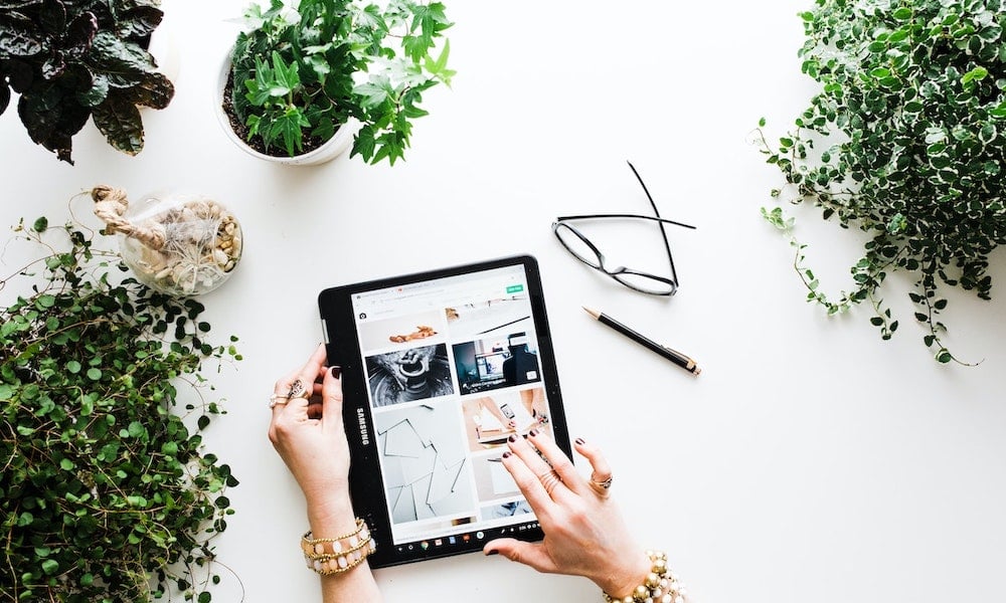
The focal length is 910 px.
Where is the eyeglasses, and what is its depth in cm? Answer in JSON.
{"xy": [620, 272], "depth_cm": 91.3}
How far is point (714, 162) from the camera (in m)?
0.930
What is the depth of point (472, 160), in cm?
92.9
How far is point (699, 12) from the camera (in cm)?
93.0
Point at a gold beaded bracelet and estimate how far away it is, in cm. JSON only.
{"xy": [338, 550], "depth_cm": 86.8}
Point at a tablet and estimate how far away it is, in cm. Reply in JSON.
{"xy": [442, 403], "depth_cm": 90.8}
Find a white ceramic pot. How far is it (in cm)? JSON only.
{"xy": [295, 160], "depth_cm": 84.9}
